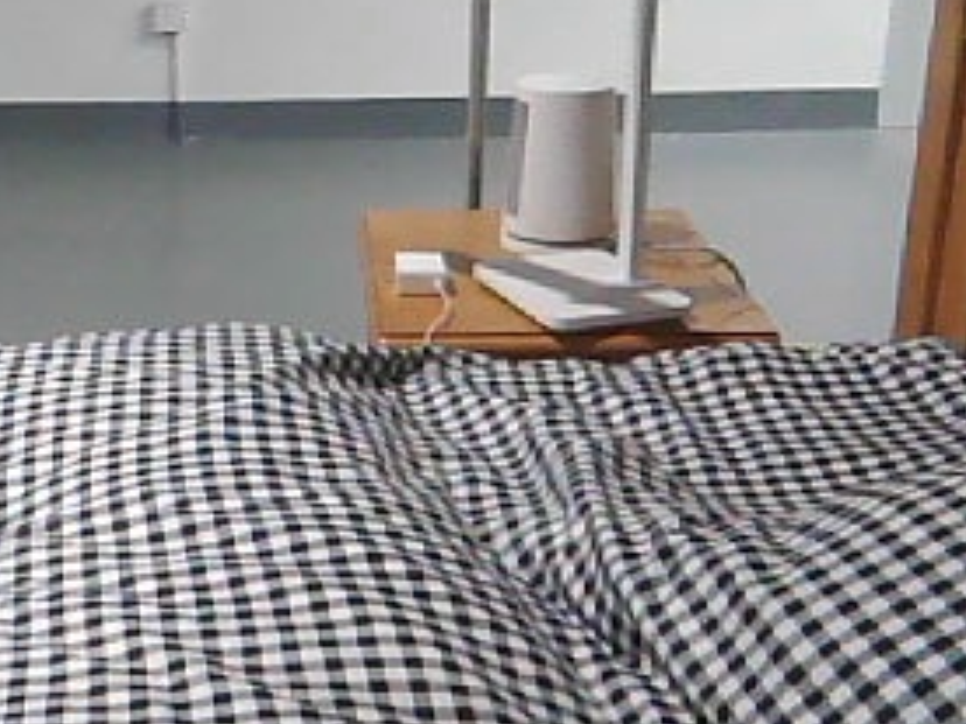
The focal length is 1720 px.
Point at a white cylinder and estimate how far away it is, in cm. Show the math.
Pixel: (568, 117)
Edge pixels: (559, 244), (566, 76)
Span in the image = √((566 − 559)² + (244 − 76)²) = 168 px
Actual span ≈ 18.5 cm
Depth = focal length × actual span / span in the image = 1720 × 18.5 / 168 = 189.4 cm
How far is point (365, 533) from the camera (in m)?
1.06
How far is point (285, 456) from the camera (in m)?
1.18
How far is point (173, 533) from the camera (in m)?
1.07
